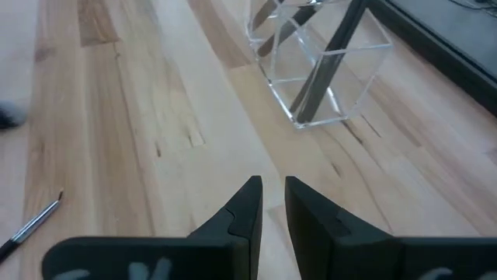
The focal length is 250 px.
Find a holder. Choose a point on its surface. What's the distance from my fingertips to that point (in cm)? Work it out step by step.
Where the fingertips would meet: pixel (273, 185), depth ≈ 10.9 cm
Holder: pixel (320, 57), depth ≈ 19.3 cm
Ahead = object depth - fingertip depth = 19.3 - 10.9 = 8.4 cm
Right of the fingertips ≈ 4.4 cm
Down from the fingertips ≈ -8.3 cm
Straight-line distance = sqrt(ahead^2 + right^2 + down^2) = sqrt(8.4^2 + 4.4^2 + (-8.3)^2) = 12.6 cm
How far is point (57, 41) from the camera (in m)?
0.268
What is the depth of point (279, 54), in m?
0.277
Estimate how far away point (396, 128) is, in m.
0.228
